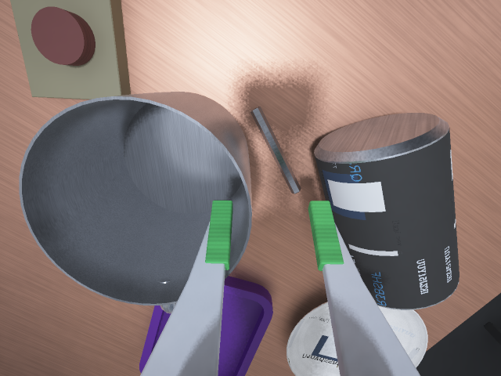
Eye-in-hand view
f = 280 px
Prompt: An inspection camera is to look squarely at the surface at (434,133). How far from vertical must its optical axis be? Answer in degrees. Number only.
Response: 54

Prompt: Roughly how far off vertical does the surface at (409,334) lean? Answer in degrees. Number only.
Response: 68

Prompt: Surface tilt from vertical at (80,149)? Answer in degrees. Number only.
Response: 1

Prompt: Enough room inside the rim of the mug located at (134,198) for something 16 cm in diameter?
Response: No.

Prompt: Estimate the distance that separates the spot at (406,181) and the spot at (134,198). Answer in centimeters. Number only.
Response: 18

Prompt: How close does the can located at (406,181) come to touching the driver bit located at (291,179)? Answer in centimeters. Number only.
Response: 2

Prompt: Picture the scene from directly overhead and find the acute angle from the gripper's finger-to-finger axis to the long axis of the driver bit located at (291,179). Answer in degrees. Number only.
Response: 62

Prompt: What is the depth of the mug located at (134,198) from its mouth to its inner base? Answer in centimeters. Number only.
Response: 10

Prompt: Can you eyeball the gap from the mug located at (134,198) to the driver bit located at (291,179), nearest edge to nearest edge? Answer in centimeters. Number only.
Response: 1

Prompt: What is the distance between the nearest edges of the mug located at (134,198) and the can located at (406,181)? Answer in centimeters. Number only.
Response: 4

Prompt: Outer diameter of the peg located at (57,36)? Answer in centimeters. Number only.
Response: 3

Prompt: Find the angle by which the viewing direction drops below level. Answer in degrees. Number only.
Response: 69

